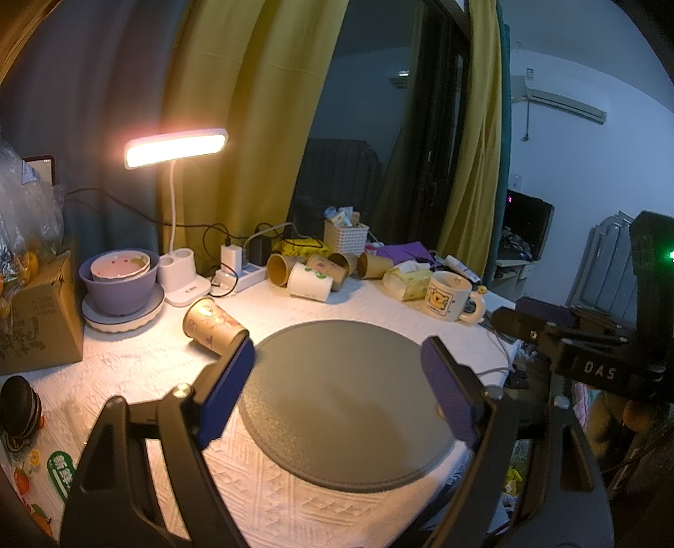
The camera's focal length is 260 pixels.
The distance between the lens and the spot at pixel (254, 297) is 51.1cm.
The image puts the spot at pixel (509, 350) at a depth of 43.4cm.
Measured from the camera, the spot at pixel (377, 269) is 65.1cm away.
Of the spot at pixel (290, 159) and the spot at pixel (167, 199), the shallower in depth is the spot at pixel (167, 199).
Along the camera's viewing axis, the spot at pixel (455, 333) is 48.2cm out.
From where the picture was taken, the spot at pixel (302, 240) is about 69.3cm away.
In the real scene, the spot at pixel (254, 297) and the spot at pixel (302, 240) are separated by 24.2cm, point to point.
